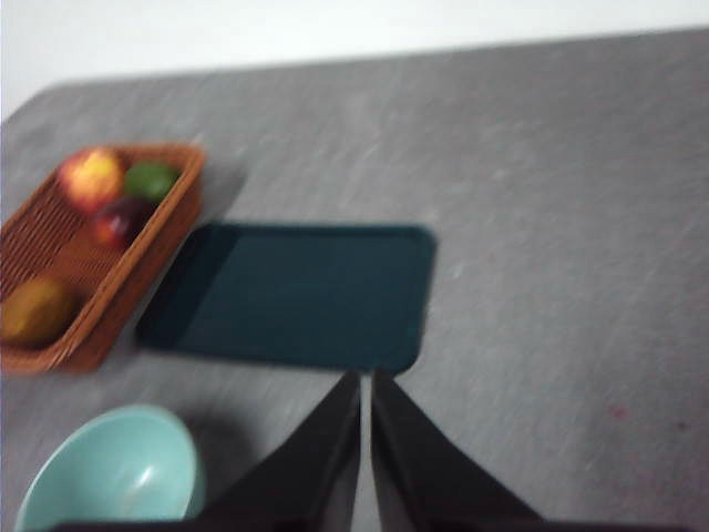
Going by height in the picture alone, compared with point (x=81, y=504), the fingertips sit higher.
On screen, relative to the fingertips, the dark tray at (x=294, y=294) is higher.
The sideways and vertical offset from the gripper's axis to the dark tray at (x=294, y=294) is 6.5 centimeters left and 12.1 centimeters down.
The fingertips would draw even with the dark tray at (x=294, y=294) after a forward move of 31.8 centimeters.
